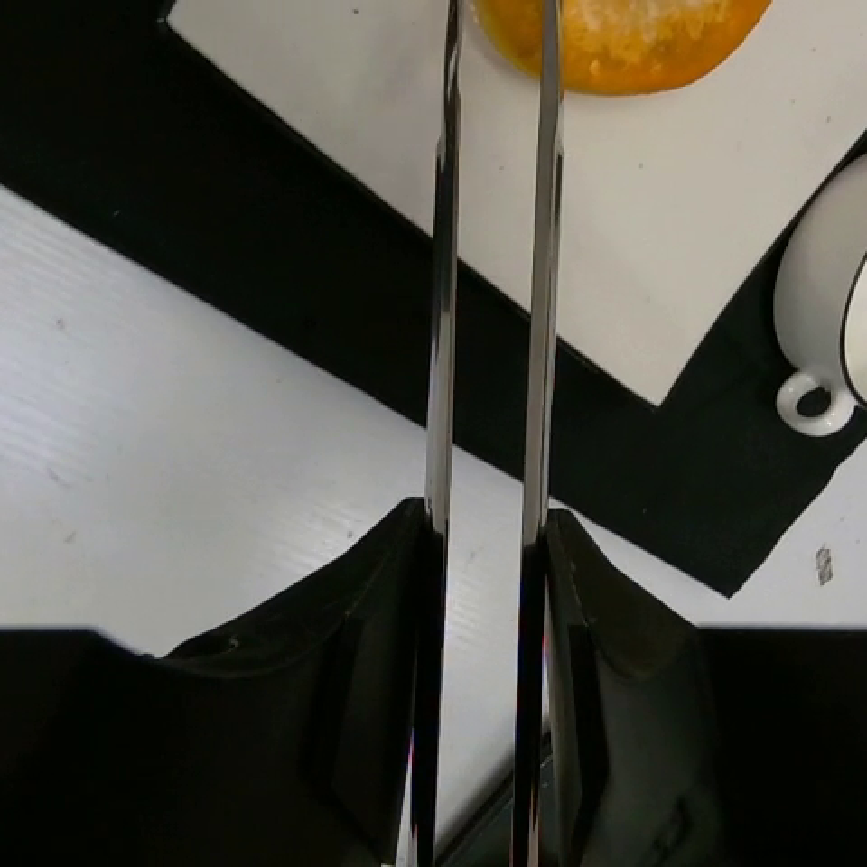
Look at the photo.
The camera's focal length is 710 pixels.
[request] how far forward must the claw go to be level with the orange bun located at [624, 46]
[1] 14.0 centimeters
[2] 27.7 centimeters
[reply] [1] 14.0 centimeters
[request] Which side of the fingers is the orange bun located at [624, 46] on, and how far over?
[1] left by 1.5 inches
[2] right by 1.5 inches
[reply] [2] right by 1.5 inches
